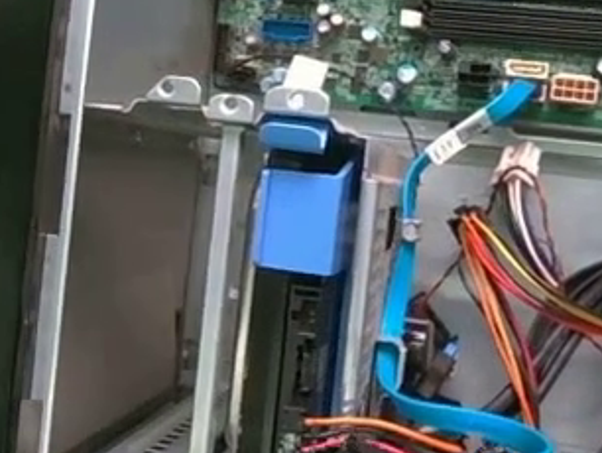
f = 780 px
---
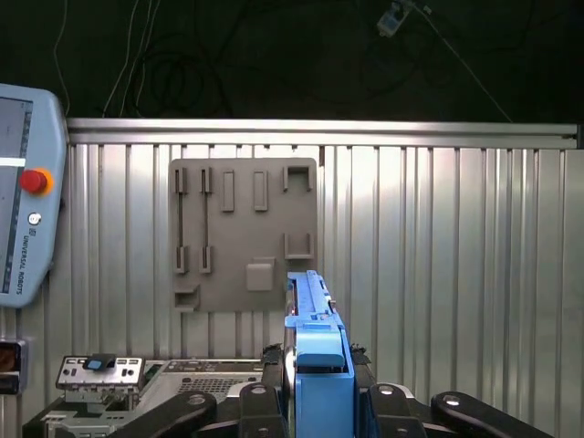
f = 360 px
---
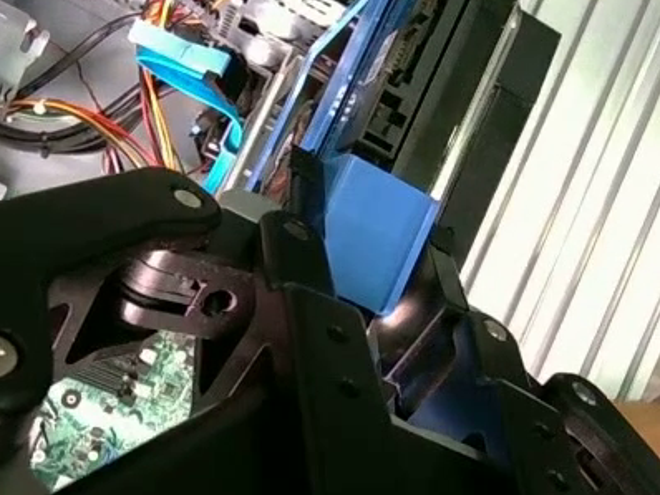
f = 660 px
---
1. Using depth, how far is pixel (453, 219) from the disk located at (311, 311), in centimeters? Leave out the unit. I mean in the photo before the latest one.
43.0
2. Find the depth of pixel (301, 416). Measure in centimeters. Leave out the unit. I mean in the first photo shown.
21.3
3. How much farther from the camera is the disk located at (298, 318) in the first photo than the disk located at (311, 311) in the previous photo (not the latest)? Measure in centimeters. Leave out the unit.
4.2
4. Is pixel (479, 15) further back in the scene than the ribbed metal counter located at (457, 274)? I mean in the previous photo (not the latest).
yes
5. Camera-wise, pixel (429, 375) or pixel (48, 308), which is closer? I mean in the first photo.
pixel (48, 308)
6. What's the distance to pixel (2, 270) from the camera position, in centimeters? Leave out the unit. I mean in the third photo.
7.6
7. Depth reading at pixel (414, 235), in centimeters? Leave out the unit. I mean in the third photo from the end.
28.2
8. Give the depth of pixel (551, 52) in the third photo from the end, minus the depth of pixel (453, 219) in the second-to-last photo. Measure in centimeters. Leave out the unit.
-20.9
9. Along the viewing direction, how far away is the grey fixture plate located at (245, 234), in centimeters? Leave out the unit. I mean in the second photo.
51.4
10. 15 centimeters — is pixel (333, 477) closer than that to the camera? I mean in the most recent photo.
yes
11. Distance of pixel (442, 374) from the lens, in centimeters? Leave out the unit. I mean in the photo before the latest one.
53.3
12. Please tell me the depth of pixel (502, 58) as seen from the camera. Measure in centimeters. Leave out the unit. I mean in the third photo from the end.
32.7
